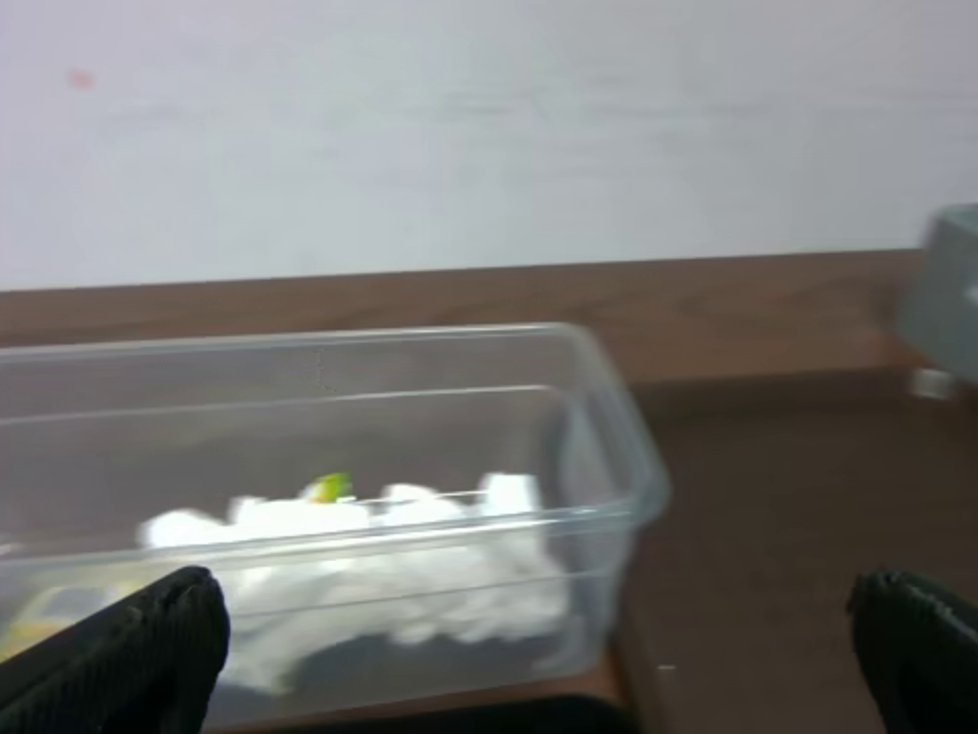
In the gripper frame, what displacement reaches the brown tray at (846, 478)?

0.178 m to the right / 0.151 m down / 0.242 m forward

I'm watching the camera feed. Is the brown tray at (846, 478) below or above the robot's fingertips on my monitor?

Above

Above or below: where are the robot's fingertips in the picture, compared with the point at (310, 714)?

Above

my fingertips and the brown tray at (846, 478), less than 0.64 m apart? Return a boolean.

True

